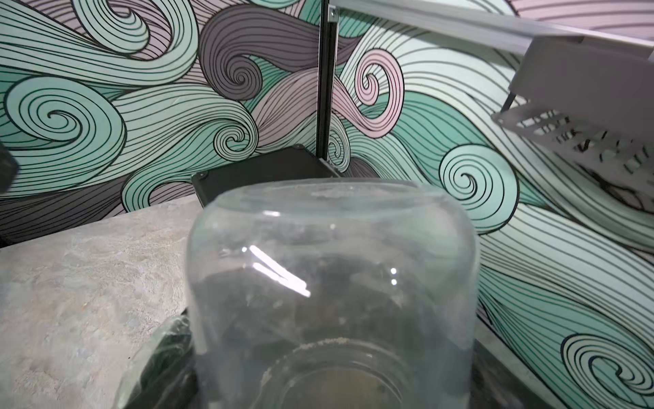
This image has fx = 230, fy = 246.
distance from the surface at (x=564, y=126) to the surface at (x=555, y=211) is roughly one hundred ninety-five millimetres
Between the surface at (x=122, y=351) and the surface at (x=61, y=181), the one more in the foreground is the surface at (x=122, y=351).
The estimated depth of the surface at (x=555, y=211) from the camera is three hundred thirteen millimetres.
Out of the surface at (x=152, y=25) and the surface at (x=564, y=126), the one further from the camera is the surface at (x=152, y=25).
